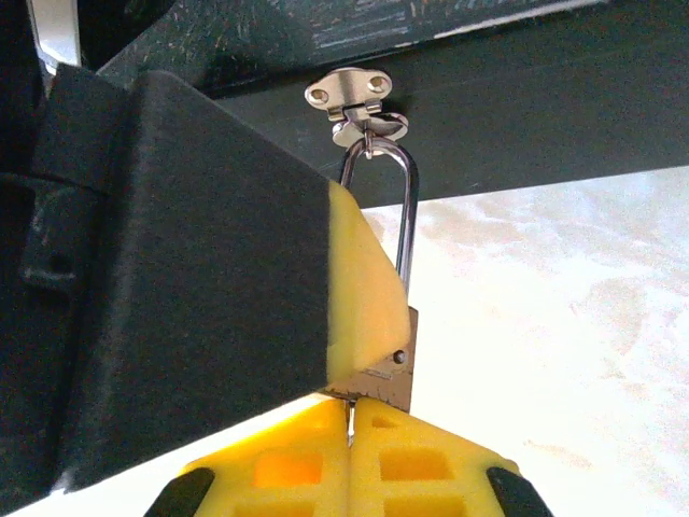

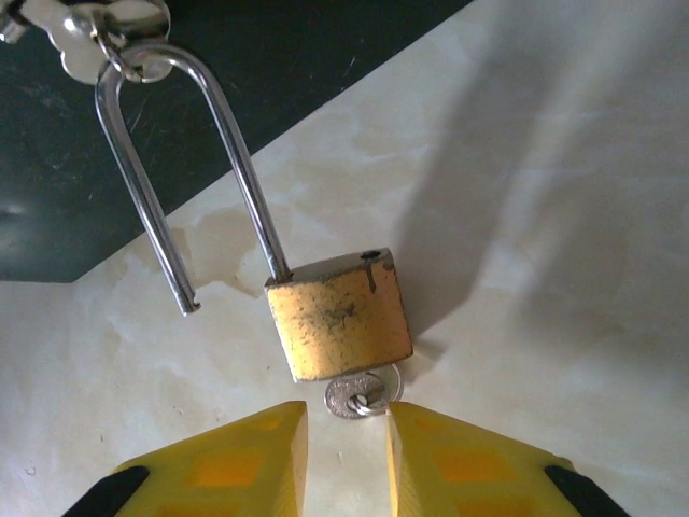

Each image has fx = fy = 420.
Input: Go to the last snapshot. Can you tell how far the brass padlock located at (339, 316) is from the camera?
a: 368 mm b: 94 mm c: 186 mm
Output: b
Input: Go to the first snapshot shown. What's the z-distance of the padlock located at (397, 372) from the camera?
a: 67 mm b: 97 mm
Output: b
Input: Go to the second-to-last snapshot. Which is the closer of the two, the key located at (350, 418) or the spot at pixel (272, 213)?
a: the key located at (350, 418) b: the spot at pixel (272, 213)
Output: b
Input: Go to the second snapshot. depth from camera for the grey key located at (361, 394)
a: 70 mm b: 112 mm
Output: b
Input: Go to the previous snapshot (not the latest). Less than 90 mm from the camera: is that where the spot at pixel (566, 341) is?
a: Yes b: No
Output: b
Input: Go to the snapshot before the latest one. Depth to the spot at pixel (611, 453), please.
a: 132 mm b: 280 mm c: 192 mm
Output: a
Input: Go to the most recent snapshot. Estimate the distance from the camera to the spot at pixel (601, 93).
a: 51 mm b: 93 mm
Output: b
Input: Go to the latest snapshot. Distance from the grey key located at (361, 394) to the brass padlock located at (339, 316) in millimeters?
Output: 30 mm.
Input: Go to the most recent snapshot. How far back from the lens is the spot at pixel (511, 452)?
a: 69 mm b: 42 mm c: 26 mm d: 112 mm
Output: a
